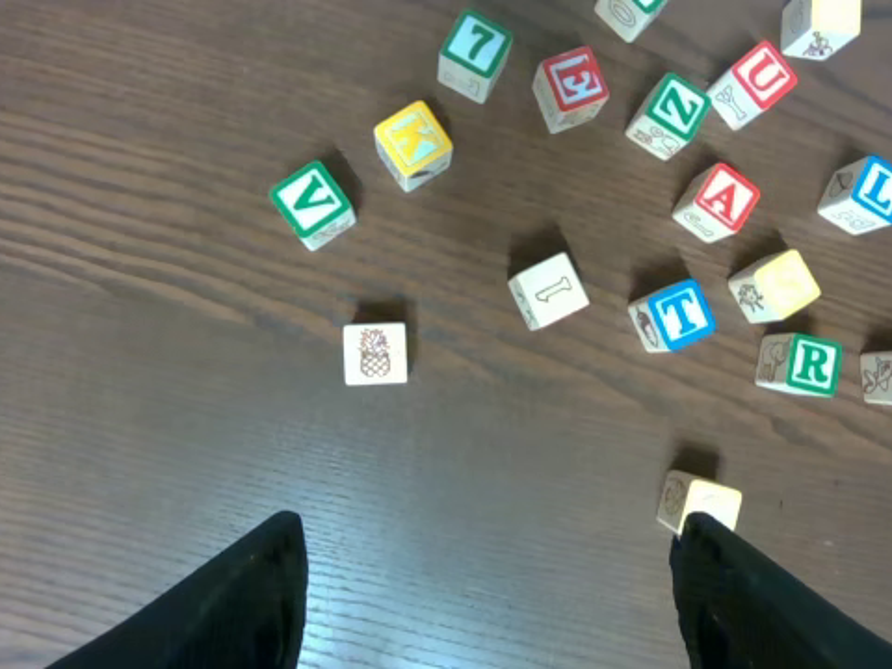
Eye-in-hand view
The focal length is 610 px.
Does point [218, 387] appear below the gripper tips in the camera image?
No
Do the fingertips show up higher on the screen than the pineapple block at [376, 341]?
No
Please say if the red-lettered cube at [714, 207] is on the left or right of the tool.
Right
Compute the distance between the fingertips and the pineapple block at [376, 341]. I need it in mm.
212 mm
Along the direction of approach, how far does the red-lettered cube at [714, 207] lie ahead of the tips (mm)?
251 mm
